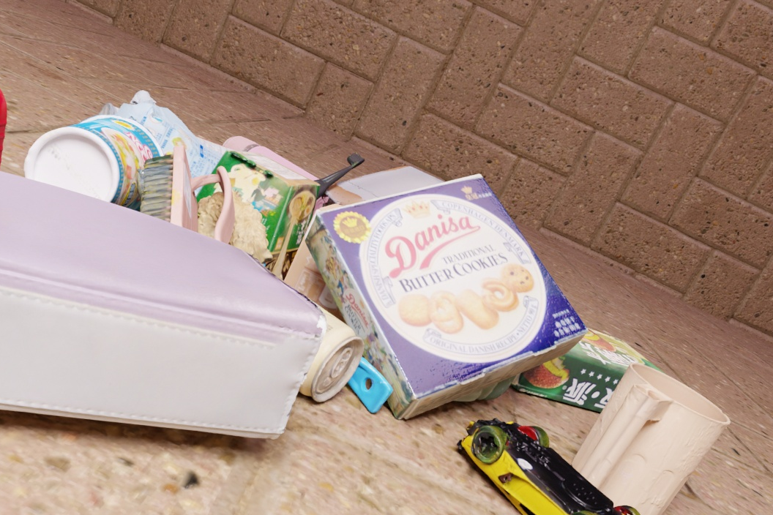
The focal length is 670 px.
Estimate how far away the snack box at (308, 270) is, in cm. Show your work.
Opposite edges: (336, 203), (338, 318)
Actual size across the view ~ 11.4 cm
Size in the image = sqrt((338 - 336)**2 + (318 - 203)**2) = 115 px
Distance = focal length * actual size / size in the image = 670 * 11.4 / 115 = 66.4 cm
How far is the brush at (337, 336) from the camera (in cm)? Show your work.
Opposite edges: (233, 194), (375, 413)
Actual size across the view ~ 21.9 cm
Size in the image = sqrt((375 - 233)**2 + (413 - 194)**2) = 261 px
Distance = focal length * actual size / size in the image = 670 * 21.9 / 261 = 56.2 cm
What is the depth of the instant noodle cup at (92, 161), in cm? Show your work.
Opposite edges: (24, 161), (139, 194)
Actual size across the view ~ 10.0 cm
Size in the image = sqrt((139 - 24)**2 + (194 - 161)**2) = 120 px
Distance = focal length * actual size / size in the image = 670 * 10.0 / 120 = 55.8 cm
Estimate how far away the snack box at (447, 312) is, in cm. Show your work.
Opposite edges: (393, 194), (498, 396)
Actual size across the view ~ 19.5 cm
Size in the image = sqrt((498 - 393)**2 + (396 - 194)**2) = 228 px
Distance = focal length * actual size / size in the image = 670 * 19.5 / 228 = 57.3 cm
